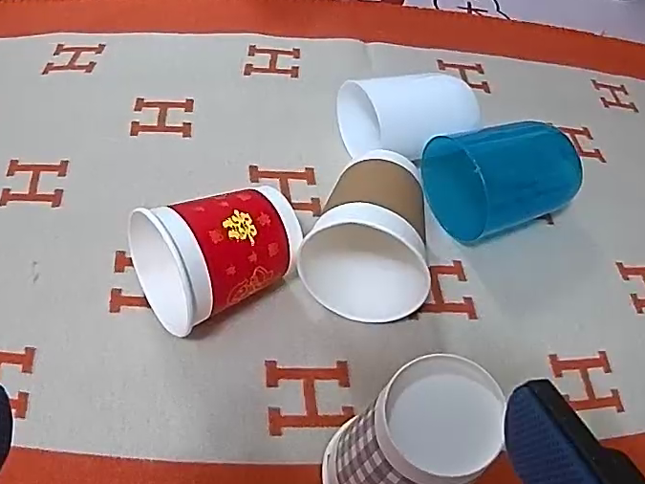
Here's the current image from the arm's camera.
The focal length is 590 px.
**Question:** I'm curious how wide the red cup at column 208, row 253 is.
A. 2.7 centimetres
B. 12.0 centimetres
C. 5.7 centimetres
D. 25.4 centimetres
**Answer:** C

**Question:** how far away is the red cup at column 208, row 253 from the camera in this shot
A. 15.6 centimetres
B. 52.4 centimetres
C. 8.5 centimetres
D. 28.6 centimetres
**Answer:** D

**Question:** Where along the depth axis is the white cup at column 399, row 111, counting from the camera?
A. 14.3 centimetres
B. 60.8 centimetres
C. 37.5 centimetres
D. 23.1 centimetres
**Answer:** C

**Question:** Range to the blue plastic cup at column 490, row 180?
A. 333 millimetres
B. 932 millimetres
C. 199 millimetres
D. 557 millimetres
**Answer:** A

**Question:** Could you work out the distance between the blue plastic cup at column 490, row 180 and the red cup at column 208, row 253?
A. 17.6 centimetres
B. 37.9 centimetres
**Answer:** A

